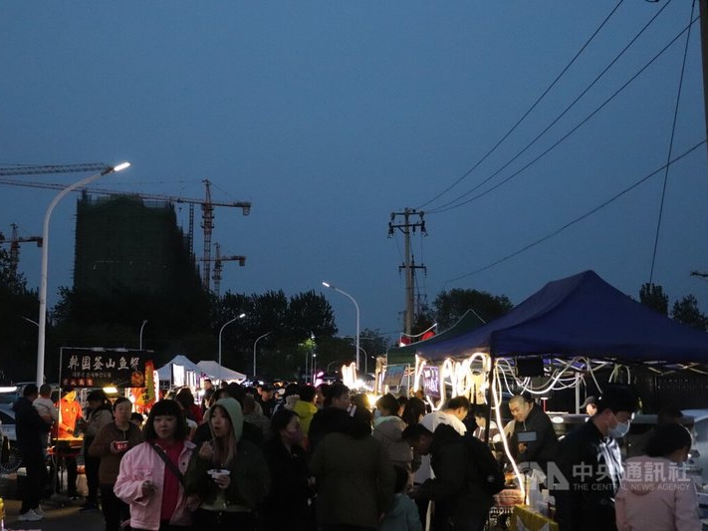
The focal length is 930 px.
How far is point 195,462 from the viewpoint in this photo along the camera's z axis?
6238 millimetres

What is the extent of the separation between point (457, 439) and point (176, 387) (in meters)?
21.0

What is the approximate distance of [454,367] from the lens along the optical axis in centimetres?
1515

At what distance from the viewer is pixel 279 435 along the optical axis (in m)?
7.17

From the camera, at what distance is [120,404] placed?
10.4 metres

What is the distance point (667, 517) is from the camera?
5439 mm

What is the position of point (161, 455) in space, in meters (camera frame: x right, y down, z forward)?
(-1.32, 1.31, 6.37)

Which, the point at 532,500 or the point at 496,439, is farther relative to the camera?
the point at 496,439

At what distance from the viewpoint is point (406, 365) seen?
25.3 metres

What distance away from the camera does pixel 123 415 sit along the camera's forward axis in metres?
10.4

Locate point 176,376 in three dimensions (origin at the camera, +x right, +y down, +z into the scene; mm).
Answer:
(-5280, 3293, 27640)

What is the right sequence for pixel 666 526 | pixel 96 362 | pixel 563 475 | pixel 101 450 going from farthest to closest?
pixel 96 362 → pixel 101 450 → pixel 563 475 → pixel 666 526

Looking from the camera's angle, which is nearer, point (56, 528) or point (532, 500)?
point (532, 500)

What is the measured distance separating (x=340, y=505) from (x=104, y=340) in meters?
69.4

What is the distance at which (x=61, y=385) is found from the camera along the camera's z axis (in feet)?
58.2

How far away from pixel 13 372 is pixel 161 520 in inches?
2559

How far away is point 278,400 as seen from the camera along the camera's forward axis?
19.2 metres

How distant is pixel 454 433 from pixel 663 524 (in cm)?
267

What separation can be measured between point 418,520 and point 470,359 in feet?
18.3

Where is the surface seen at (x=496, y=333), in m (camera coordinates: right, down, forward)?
(1.55, 0.74, 10.14)

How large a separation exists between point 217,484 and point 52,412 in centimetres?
960

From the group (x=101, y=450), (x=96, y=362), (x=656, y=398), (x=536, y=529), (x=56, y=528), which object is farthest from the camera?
(x=656, y=398)

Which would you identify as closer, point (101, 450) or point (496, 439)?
point (101, 450)
